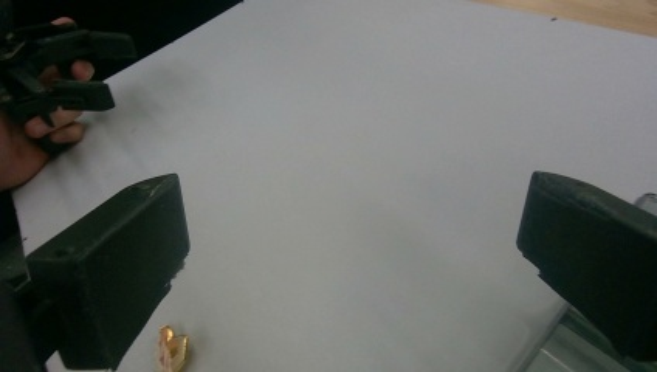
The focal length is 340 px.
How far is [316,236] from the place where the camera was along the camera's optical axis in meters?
0.23

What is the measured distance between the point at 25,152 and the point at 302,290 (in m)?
0.33

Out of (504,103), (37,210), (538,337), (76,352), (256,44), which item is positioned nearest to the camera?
(76,352)

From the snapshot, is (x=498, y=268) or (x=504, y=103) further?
(x=504, y=103)

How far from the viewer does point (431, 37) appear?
13.70 inches

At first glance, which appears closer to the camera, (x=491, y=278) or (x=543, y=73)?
(x=491, y=278)

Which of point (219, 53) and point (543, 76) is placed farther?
point (219, 53)

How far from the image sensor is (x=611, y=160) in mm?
218

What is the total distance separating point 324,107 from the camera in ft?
1.03

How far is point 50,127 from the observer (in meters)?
0.33

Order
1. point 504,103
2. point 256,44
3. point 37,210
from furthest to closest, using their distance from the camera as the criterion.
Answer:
point 256,44
point 37,210
point 504,103

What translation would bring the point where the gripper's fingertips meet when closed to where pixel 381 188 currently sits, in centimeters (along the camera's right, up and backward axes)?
(3.0, 0.5, -13.1)

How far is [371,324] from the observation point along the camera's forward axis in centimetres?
18.7

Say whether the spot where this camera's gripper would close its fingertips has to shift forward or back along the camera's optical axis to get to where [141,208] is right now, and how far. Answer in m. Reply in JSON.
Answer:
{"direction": "back", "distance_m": 0.043}

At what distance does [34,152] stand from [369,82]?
34.9cm

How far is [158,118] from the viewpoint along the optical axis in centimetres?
36.4

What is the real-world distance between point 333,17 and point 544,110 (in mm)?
275

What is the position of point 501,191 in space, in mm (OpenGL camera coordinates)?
(115, -4, -222)

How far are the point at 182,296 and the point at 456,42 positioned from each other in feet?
1.09

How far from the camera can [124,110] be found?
0.39m

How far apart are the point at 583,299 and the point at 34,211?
410mm

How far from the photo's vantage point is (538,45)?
0.30m

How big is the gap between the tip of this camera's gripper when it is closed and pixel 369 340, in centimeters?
10.6

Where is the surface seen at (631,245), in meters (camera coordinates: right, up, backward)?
(0.057, -0.011, -0.063)

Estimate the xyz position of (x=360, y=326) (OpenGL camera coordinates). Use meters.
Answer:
(0.018, -0.079, -0.188)

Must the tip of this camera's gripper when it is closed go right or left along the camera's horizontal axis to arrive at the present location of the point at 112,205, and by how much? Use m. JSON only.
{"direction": "left", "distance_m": 0.054}

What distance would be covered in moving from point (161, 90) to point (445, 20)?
1.094ft
